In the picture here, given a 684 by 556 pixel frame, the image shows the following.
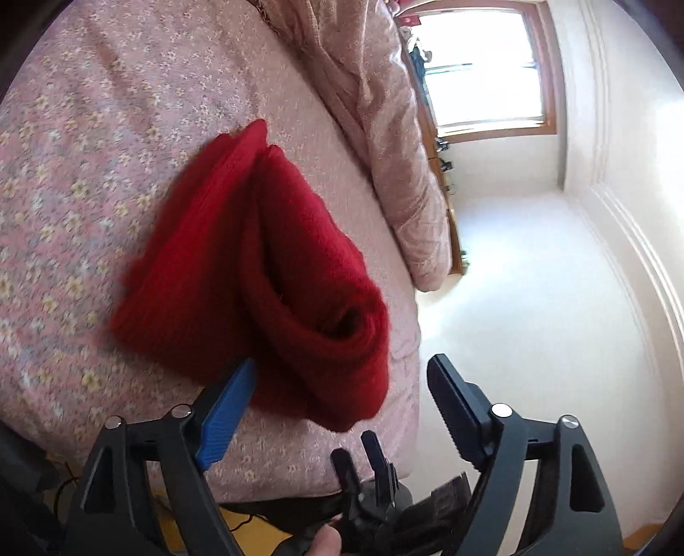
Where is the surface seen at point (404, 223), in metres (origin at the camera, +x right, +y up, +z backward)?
(0.188, 0.194, -0.769)

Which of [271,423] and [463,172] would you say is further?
[463,172]

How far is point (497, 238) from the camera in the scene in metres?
2.330

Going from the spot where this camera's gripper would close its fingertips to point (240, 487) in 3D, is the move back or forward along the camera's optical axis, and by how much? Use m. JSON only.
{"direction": "forward", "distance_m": 0.031}

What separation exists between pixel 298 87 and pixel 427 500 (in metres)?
0.640

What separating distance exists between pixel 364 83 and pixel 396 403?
71.5cm

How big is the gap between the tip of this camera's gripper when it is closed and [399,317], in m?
0.651

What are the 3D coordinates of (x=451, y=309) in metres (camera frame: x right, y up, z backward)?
(0.936, -0.193, -2.129)

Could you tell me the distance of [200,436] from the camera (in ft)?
0.209

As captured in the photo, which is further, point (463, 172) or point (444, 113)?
point (463, 172)

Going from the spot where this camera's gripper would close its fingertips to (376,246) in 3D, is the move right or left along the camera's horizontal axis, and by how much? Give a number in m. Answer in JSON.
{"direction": "right", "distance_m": 0.086}

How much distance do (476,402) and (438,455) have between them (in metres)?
1.839

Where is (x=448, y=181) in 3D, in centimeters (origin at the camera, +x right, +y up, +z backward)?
(121.9, 122.0, -267.3)

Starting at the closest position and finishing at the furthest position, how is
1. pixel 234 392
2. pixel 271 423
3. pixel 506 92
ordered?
pixel 234 392 < pixel 271 423 < pixel 506 92

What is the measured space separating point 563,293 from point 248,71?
2544mm

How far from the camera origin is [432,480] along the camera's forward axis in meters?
1.324

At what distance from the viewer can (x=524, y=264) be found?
6.671ft

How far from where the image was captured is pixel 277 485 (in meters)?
0.201

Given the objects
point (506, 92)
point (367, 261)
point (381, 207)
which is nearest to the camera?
point (367, 261)

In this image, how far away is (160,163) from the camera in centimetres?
13.4

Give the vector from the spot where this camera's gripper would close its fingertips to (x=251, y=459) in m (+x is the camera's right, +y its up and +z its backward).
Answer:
(-0.078, -0.113, -0.050)

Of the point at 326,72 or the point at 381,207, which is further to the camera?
the point at 381,207

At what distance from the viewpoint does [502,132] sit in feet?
6.860

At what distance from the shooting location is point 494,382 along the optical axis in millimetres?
1631

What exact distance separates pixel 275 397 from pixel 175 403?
0.330ft

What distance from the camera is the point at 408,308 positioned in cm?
92.5

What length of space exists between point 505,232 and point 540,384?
62.63 inches
